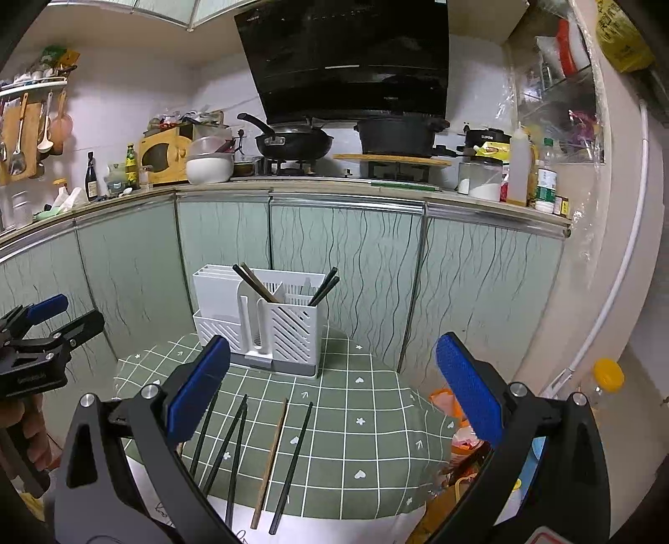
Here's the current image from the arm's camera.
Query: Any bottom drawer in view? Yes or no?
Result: no
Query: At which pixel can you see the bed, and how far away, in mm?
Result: The camera can't see the bed from here.
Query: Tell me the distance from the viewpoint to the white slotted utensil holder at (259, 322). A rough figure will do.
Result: Somewhere near 415 mm.
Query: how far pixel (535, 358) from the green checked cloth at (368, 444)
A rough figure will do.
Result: About 639 mm apart.
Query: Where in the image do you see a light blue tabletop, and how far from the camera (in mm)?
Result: This photo doesn't show any light blue tabletop.
